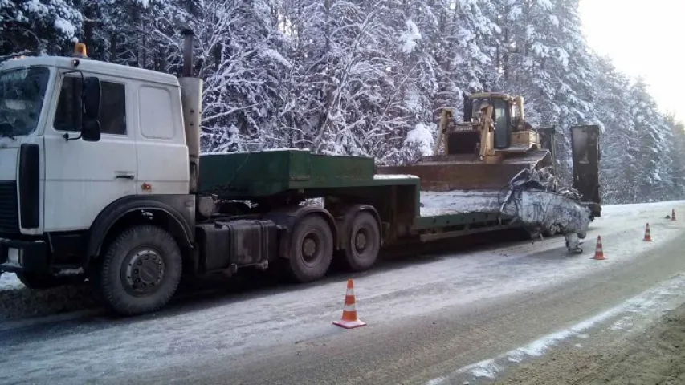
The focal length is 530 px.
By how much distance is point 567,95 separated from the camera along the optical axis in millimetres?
31375

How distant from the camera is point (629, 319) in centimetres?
606

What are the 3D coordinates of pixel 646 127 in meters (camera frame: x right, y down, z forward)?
(28.23, -6.00, 49.62)

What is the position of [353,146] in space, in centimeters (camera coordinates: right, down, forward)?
(38, -154, 1788)

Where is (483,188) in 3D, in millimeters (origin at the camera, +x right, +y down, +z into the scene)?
(3381, -106, 12797)

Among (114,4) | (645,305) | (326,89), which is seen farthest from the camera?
(326,89)

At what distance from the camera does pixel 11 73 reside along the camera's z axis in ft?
19.0

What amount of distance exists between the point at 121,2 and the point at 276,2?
5039 mm

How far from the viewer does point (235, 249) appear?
282 inches

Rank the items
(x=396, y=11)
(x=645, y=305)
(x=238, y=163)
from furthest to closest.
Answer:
(x=396, y=11), (x=238, y=163), (x=645, y=305)

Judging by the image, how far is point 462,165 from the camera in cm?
1320

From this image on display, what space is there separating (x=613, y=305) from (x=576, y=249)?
465 cm

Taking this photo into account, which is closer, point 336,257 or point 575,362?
point 575,362

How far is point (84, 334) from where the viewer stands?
5.51 meters

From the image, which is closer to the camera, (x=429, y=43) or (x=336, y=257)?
(x=336, y=257)

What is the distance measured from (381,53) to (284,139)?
474 cm

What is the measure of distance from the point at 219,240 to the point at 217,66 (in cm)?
1052

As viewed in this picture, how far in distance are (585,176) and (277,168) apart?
1194cm

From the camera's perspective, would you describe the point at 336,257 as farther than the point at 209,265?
Yes

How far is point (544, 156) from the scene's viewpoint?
44.9ft

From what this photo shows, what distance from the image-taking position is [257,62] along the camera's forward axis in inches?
643

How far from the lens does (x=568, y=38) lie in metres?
32.2

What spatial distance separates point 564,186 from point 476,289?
22.9 ft
